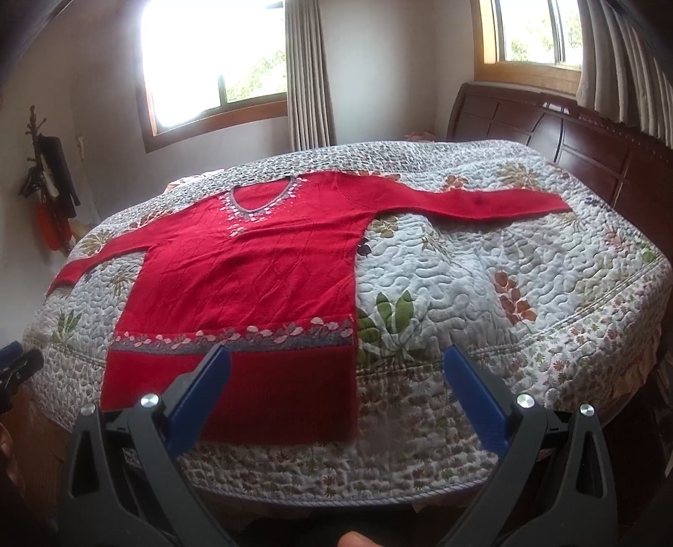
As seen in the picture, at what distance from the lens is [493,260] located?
29.8 centimetres

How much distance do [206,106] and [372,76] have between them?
55.66 inches

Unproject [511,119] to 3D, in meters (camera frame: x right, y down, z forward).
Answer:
(0.887, -0.805, 0.917)

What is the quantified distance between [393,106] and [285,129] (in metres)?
0.936

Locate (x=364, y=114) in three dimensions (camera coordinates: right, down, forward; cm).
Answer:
(21.4, -132.0, 181.1)

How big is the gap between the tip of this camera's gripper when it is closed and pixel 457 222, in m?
0.308

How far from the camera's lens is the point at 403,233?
0.333 metres

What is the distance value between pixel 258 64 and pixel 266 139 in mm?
718

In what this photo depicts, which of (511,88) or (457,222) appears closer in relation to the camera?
(457,222)

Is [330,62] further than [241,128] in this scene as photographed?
No

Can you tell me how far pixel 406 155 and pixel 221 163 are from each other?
204.3 cm

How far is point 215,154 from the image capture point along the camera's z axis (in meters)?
1.929

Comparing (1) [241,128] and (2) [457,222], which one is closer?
(2) [457,222]

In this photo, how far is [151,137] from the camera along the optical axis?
1.653 metres

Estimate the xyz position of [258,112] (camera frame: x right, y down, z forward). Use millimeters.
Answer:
(-668, -1365, 1768)

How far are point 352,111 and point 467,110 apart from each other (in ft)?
3.040

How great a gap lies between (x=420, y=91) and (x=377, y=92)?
396 millimetres

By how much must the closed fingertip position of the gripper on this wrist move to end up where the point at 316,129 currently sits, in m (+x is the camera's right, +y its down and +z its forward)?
(-0.174, -1.191, 1.674)

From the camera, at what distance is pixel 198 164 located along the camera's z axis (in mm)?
1950

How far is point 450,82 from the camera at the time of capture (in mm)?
1484

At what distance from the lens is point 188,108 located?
1.622 m

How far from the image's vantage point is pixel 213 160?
1957mm

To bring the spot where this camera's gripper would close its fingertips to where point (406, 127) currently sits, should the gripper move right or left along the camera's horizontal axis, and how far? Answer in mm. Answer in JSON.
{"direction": "right", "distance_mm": 591}

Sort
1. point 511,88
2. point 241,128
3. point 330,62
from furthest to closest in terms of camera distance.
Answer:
point 241,128
point 330,62
point 511,88

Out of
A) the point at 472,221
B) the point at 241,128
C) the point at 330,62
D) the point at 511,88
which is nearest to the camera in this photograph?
the point at 472,221

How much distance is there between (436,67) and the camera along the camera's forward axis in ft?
5.066
